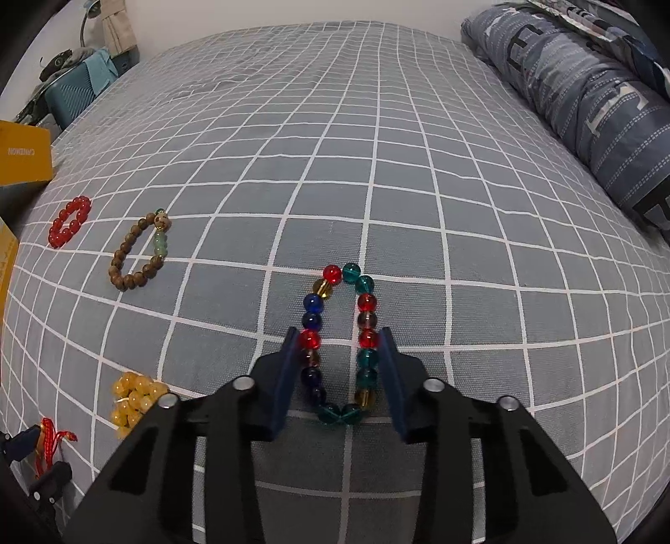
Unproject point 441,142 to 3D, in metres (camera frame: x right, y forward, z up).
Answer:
(0.104, 0.229, 0.135)

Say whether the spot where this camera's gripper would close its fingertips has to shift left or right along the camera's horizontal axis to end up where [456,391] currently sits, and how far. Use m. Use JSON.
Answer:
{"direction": "right", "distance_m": 0.035}

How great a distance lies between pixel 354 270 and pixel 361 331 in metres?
0.032

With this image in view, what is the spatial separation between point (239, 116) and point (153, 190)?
0.149 m

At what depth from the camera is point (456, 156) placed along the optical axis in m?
0.214

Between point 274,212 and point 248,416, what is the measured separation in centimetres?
12.6

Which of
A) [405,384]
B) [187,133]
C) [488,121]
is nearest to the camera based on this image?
[405,384]

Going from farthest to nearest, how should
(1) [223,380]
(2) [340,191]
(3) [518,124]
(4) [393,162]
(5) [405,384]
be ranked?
(3) [518,124]
(4) [393,162]
(2) [340,191]
(1) [223,380]
(5) [405,384]

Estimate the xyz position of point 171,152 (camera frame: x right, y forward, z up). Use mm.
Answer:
(-186, 214, 131)

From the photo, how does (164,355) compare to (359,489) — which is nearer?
(359,489)

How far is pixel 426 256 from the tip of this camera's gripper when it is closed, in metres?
0.069

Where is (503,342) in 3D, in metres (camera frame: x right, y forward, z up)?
(0.088, 0.117, -0.038)

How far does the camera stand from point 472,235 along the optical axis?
0.156 meters

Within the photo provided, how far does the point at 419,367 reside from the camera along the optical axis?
85 millimetres

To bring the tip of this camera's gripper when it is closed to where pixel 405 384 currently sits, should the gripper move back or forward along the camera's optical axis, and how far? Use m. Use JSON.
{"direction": "back", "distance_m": 0.054}

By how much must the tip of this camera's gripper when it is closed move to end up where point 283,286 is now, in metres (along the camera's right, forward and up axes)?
(-0.031, 0.002, 0.029)

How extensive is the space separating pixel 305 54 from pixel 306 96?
1.099ft

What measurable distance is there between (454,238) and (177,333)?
17.2cm

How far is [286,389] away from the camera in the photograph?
79 millimetres

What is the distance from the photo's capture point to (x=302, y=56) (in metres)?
0.452

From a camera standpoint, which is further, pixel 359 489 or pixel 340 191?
pixel 340 191

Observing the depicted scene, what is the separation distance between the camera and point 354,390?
0.349ft

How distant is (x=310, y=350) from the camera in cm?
11.3

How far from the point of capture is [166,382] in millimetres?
99

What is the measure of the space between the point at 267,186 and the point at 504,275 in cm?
17.2

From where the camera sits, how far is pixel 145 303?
11.9cm

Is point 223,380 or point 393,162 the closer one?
point 223,380
